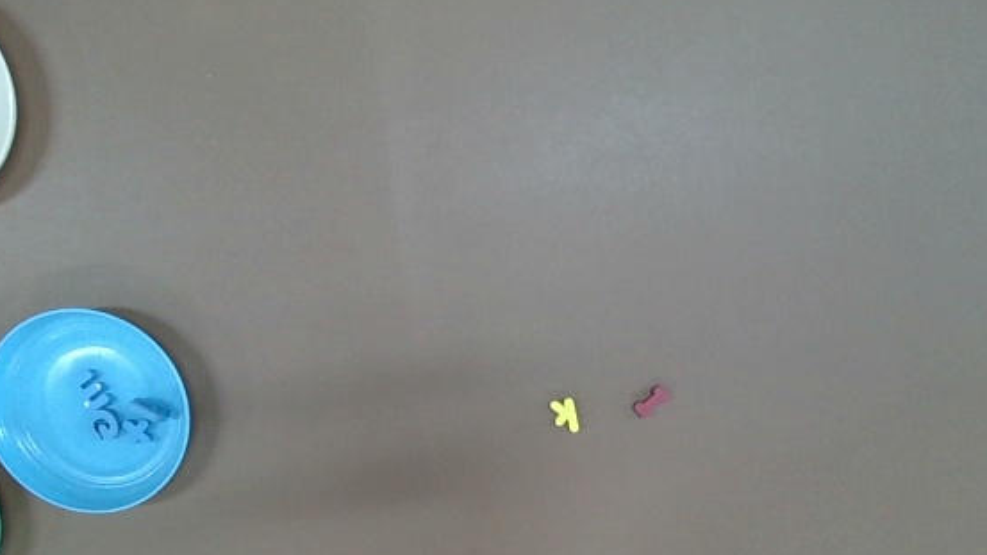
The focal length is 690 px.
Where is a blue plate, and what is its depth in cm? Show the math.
Pixel: (84, 402)
Edge pixels: (85, 309), (85, 511)
Span in pixels = 511 - 309 = 202 px
Real span ≈ 19.7 cm
Depth = focal length · real span / span in pixels = 690 · 19.7 / 202 = 67.3 cm
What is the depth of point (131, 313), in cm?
65.3
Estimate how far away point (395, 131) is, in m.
0.619
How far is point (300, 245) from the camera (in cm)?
63.9
